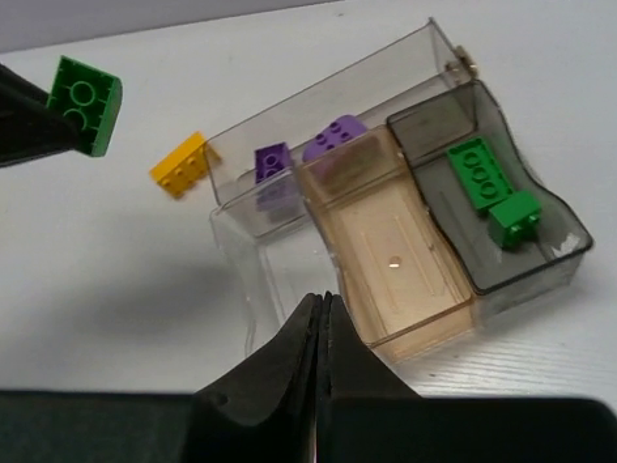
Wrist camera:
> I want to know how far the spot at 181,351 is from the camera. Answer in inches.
17.7 in
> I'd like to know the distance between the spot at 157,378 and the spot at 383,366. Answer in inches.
15.7 in
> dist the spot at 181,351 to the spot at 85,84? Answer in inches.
9.4 in
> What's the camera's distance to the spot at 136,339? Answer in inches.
18.6 in
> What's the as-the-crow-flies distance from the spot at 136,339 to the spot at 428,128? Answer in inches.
12.5 in
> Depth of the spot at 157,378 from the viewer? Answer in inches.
17.6 in
